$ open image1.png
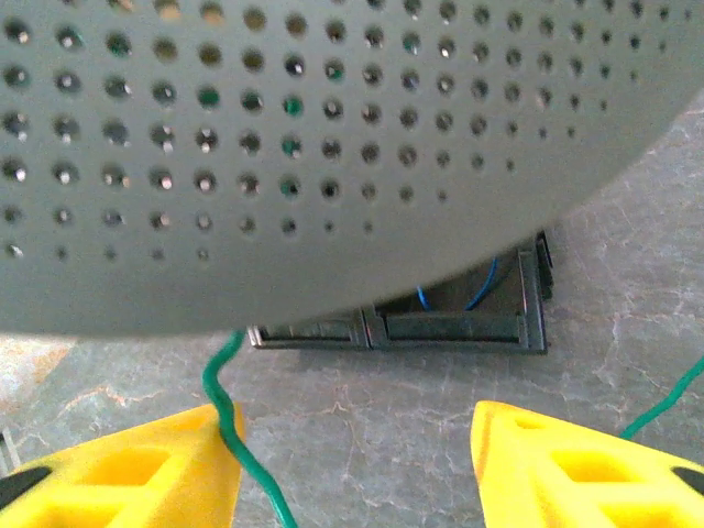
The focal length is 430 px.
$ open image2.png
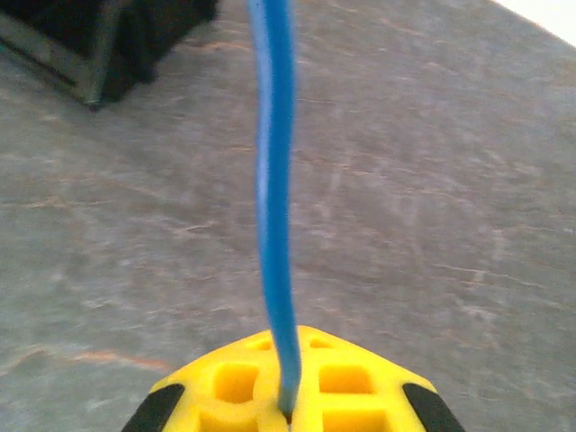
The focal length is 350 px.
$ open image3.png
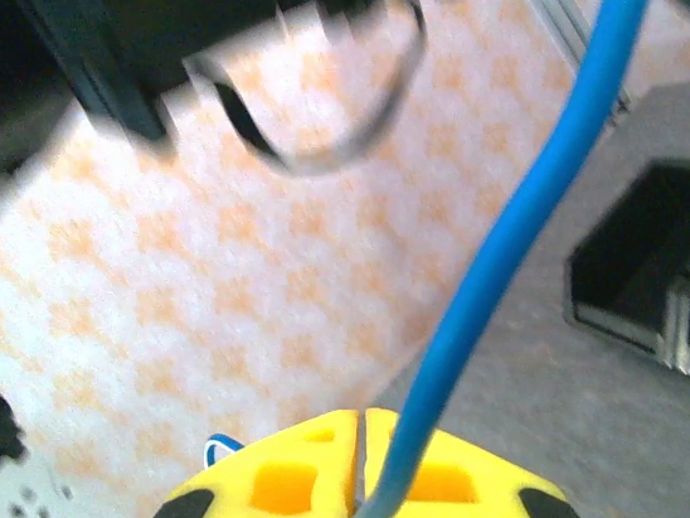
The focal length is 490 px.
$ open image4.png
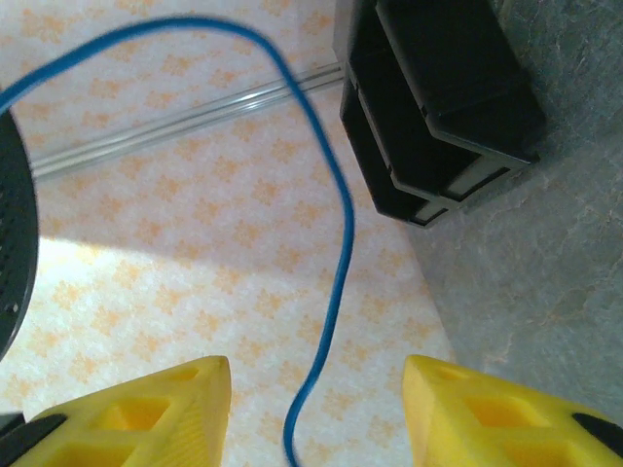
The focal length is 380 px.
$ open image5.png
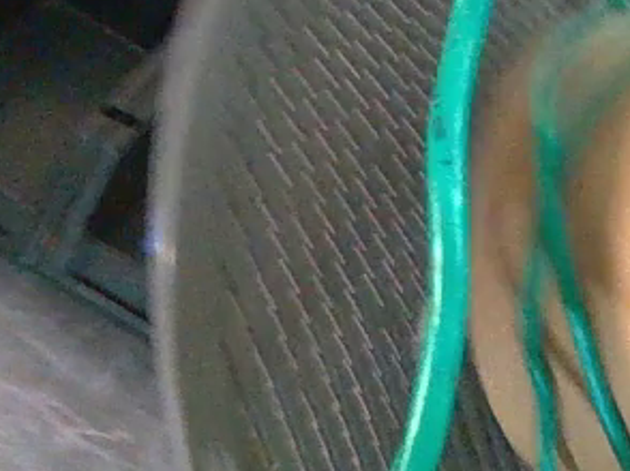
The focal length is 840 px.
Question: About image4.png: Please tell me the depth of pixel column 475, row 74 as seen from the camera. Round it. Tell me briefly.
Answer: 25 cm or so.

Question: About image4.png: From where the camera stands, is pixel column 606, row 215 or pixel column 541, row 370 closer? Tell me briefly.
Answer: Pixel column 606, row 215 is nearer the lens.

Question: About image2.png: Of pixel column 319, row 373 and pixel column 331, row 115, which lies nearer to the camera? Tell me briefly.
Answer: Pretty sure it's pixel column 319, row 373.

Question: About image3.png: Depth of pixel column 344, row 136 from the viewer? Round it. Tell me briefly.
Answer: It's 65 cm away.

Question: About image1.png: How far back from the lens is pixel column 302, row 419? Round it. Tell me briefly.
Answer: Pixel column 302, row 419 sits about 35 cm away.

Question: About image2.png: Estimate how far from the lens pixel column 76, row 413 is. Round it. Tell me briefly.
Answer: Pixel column 76, row 413 sits about 19 cm away.

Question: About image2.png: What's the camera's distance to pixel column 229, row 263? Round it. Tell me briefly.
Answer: Looks like 24 cm.

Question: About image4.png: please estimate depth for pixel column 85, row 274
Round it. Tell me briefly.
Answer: Estimated at 74 cm.

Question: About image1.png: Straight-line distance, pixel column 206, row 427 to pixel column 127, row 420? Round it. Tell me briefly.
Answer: About 45 cm, straight-line.

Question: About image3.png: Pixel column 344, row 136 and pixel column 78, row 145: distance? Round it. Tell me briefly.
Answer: roughly 32 cm

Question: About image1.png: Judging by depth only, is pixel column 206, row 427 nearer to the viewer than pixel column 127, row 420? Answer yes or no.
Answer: Yes

